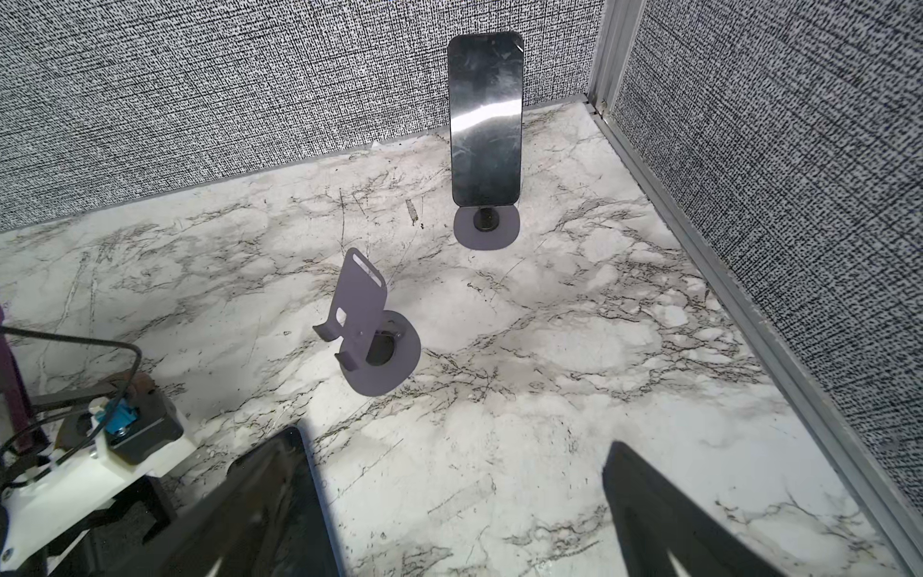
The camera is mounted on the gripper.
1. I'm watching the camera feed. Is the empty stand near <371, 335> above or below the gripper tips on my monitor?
In the camera image, the empty stand near <371, 335> is above the gripper tips.
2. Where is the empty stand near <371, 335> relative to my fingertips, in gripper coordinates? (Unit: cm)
The TCP reaches the empty stand near <371, 335> after a tool-frame translation of 6.6 cm left, 6.9 cm down and 15.7 cm forward.
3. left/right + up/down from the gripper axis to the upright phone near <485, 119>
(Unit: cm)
The in-plane displacement from the gripper axis to the upright phone near <485, 119> amounts to 3.3 cm right and 7.7 cm up.
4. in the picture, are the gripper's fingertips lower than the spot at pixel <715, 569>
No.
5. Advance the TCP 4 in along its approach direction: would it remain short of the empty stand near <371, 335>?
Yes.
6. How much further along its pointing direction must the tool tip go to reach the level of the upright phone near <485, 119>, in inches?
11.5 in from the fingertips.
